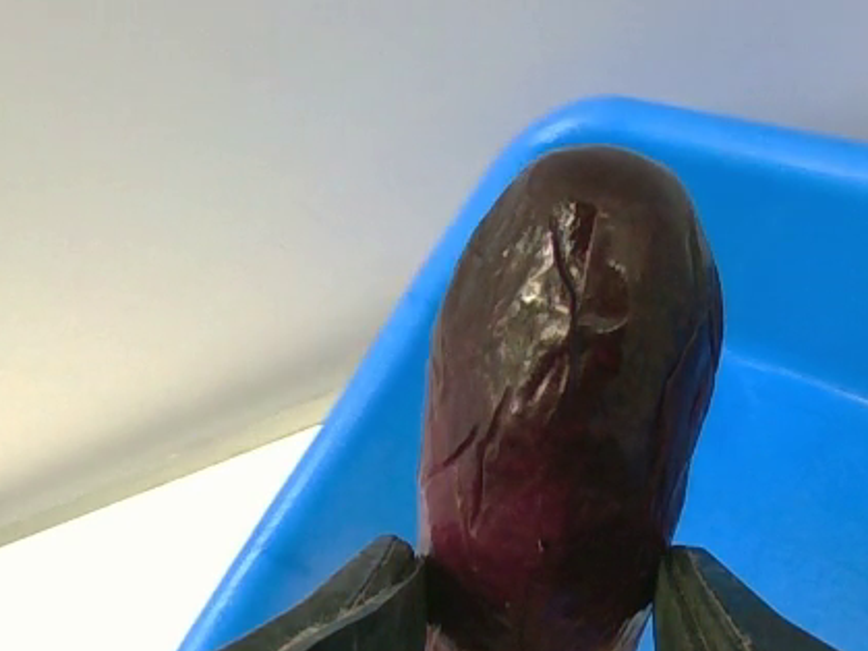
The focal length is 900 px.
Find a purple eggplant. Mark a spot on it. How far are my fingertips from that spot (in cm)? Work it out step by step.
Where the fingertips would meet: at (539, 564), depth ≈ 14.9 cm
Purple eggplant: at (570, 355), depth ≈ 11.2 cm
Ahead = object depth − fingertip depth = 11.2 − 14.9 = -3.7 cm
Right of the fingertips ≈ 0.4 cm
Down from the fingertips ≈ -3.1 cm
Distance = √(ahead² + right² + down²) = √((-3.7)² + 0.4² + (-3.1)²) = 4.8 cm
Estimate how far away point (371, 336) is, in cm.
52.7
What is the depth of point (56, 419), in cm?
57.9
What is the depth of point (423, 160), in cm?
42.0
